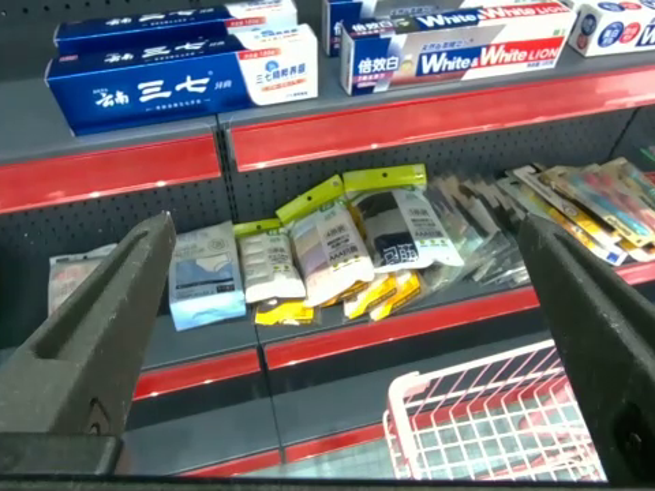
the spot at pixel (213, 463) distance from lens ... 0.951 metres
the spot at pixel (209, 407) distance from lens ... 0.997 metres
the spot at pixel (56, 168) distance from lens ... 0.379 metres
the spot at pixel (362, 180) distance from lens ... 0.826 metres
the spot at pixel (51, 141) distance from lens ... 0.385 metres
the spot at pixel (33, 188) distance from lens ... 0.383 metres
